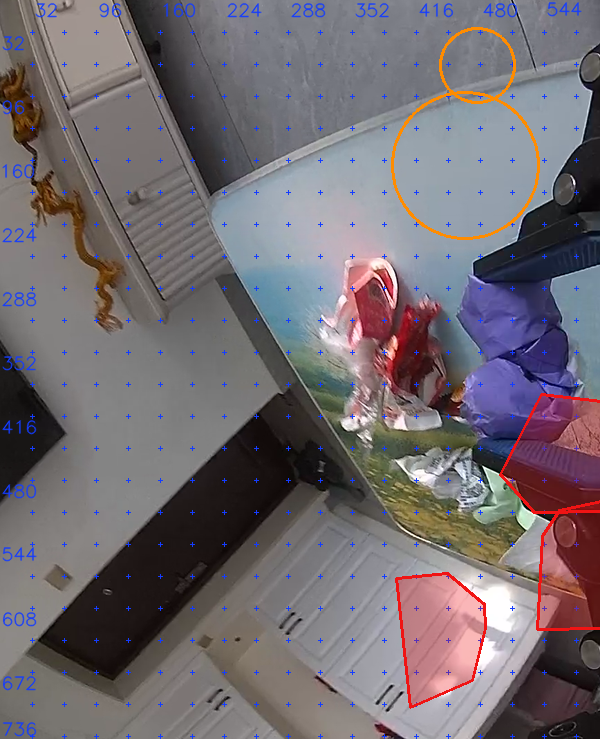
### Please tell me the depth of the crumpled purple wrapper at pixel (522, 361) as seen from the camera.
Roughly 0.4ft.

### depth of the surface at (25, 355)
Roughly 3.6ft.

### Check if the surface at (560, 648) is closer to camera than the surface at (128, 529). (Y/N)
N.

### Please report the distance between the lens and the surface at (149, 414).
Roughly 4.6ft.

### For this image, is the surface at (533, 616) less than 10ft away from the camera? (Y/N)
Y.

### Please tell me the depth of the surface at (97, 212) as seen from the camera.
Roughly 3.1ft.

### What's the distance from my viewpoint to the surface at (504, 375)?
Roughly 0.4ft.

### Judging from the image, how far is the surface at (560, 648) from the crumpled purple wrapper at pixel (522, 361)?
Roughly 10.1ft.

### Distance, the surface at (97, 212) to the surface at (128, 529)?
Roughly 3.5ft.

